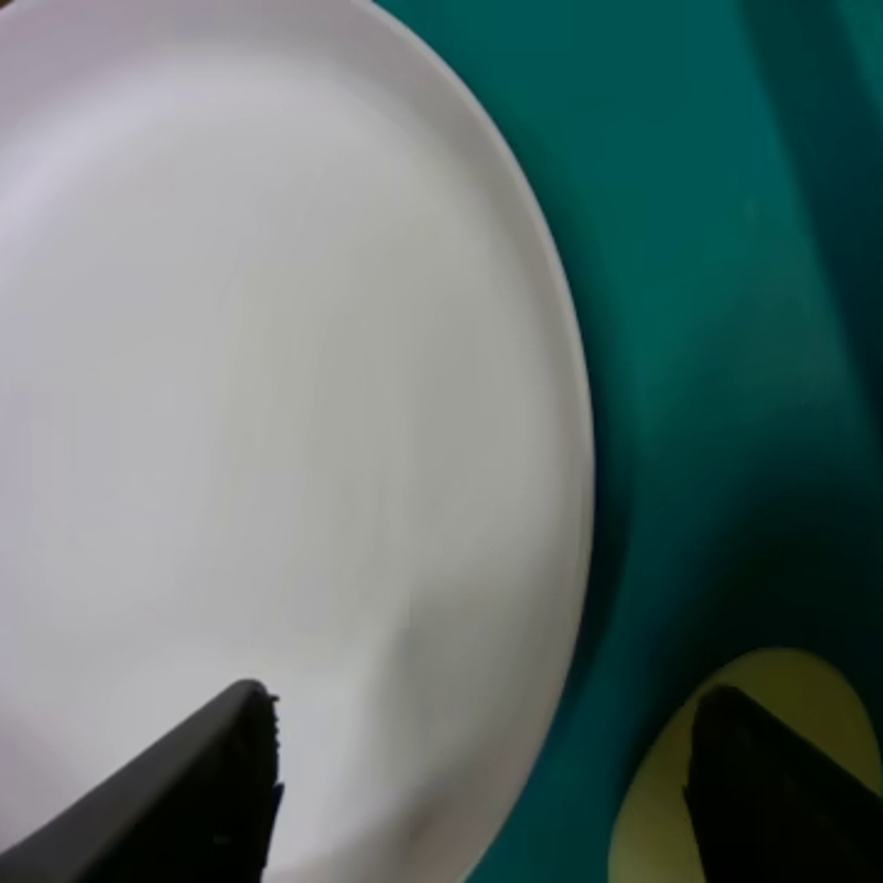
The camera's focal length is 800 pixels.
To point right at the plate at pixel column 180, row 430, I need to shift 6 centimetres left and 1 centimetre up.
